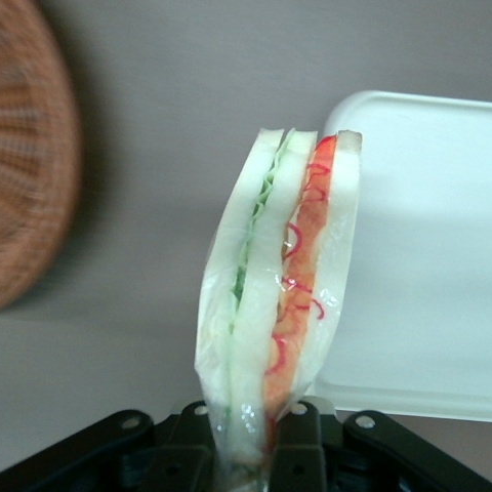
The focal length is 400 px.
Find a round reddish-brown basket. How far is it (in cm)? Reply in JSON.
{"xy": [18, 115], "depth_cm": 28.1}
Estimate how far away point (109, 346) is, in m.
0.351
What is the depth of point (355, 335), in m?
0.343
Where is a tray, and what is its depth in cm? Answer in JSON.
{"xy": [479, 317], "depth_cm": 33.6}
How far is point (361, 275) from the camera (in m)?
0.328
